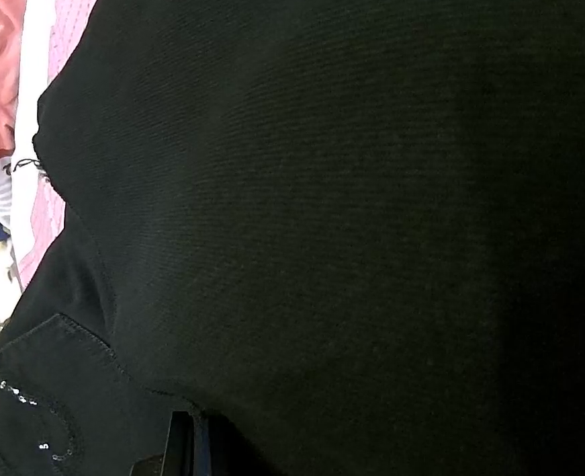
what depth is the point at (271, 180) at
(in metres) 0.073 metres
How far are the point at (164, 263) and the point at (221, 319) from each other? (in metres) 0.023 metres
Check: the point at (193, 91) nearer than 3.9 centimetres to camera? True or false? false
